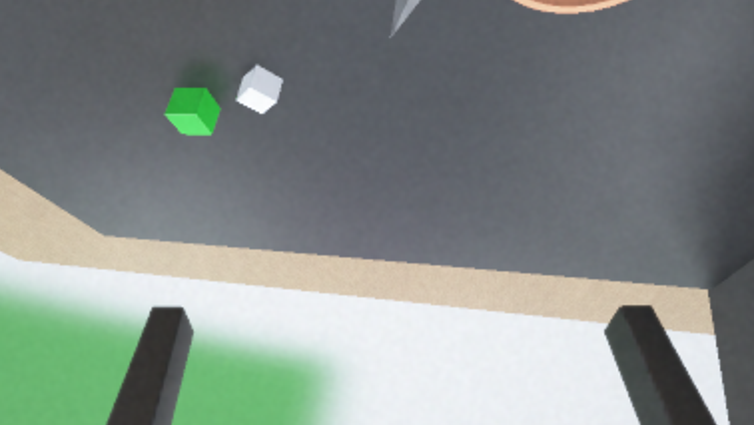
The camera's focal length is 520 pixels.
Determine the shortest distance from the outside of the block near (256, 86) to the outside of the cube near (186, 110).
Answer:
1.7 inches
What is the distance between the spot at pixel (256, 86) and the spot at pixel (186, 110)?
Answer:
3.1 inches
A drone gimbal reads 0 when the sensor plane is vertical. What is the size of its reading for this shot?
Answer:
24 deg
